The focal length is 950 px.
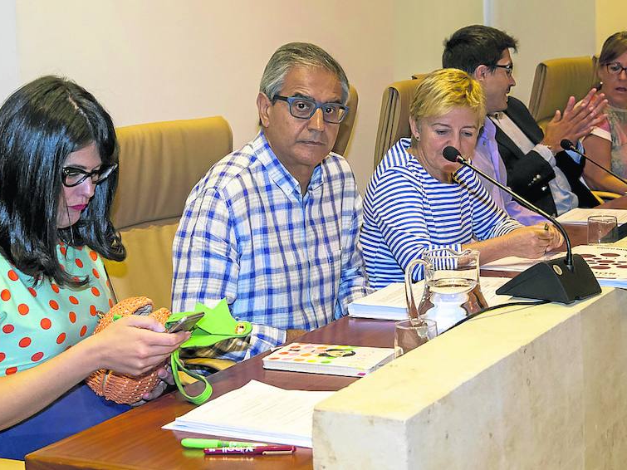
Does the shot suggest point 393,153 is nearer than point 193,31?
Yes

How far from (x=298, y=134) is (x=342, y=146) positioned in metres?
0.82

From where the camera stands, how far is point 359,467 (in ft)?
3.30

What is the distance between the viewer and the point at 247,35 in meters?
3.28

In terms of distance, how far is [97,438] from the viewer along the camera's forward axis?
1.32 meters

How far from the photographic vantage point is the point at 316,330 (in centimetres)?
185

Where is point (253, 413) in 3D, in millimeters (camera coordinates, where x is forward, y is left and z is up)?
(1366, 86, -257)

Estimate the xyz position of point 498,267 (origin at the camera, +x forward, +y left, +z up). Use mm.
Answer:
(2256, -437, -77)

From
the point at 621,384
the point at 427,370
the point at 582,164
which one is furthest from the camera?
the point at 582,164

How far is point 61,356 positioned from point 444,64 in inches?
91.5

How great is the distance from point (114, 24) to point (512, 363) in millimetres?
1858

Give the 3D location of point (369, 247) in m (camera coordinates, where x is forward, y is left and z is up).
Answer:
(2.49, -0.15, -0.03)

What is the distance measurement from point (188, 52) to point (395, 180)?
95 centimetres

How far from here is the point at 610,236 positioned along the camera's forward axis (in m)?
2.35

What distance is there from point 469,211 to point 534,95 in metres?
2.26

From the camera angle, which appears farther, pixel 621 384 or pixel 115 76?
pixel 115 76

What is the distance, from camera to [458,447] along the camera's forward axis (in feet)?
3.56

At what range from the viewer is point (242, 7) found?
127 inches

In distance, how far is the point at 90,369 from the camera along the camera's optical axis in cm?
154

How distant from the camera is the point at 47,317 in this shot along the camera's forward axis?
5.69 ft

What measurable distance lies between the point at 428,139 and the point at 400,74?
3.12m

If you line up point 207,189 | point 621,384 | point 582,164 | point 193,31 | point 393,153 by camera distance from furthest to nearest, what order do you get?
point 582,164, point 193,31, point 393,153, point 207,189, point 621,384
